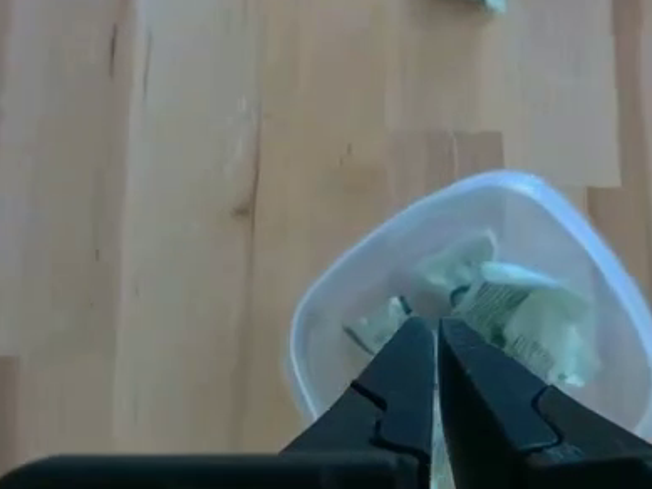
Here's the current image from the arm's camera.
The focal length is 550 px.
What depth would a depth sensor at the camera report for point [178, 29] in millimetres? 206
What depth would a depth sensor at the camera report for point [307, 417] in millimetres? 182
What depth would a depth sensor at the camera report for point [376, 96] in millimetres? 197
